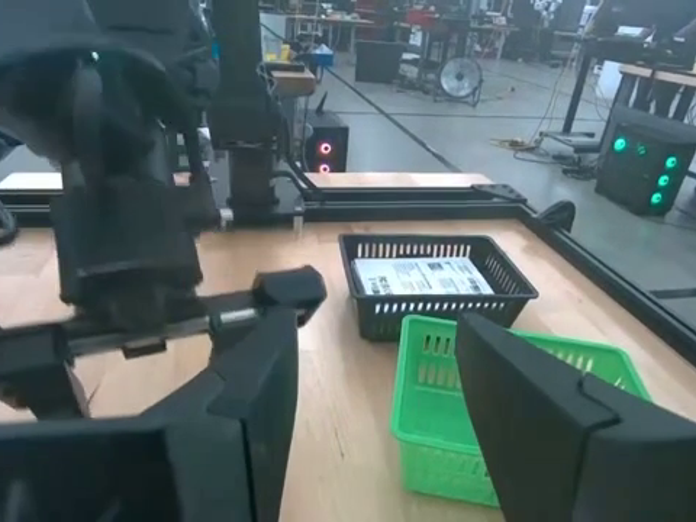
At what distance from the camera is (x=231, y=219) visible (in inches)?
21.89

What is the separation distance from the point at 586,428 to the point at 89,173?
0.615 feet

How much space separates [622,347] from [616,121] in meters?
3.579

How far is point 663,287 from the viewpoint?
224.5 cm

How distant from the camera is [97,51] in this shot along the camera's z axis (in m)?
0.187

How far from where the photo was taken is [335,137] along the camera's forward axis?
2.517 m

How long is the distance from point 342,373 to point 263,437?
303 mm

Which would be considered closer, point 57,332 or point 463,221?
point 57,332

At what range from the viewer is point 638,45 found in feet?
11.295

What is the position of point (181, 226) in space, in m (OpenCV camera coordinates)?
(-0.068, -0.014, 0.191)

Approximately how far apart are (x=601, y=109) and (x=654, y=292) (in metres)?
2.659

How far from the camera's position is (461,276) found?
43.4 centimetres

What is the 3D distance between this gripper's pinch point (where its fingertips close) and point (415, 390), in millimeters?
253

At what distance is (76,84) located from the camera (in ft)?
0.604

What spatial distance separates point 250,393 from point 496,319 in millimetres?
350

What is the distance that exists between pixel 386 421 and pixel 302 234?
0.967ft

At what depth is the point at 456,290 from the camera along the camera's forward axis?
1.354ft

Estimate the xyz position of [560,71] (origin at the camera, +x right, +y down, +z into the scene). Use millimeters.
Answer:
(2165, -1928, 4748)

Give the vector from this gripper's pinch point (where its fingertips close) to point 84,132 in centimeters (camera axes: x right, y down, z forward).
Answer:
(-11.3, -6.8, 7.2)

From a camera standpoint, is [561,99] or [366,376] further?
[561,99]

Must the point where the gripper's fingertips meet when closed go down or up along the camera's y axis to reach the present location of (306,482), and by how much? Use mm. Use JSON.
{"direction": "down", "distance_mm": 113}

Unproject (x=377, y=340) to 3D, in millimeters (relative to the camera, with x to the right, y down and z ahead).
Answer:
(25, 66, 394)

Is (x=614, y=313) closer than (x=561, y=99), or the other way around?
(x=614, y=313)

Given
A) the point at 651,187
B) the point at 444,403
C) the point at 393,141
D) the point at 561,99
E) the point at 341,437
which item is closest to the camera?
the point at 341,437

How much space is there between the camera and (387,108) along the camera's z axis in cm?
466.4

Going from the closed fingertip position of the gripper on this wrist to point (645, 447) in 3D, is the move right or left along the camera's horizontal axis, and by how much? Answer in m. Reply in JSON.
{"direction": "right", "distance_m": 0.024}

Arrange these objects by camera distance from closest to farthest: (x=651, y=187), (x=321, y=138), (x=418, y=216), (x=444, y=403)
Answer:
(x=444, y=403) < (x=418, y=216) < (x=321, y=138) < (x=651, y=187)
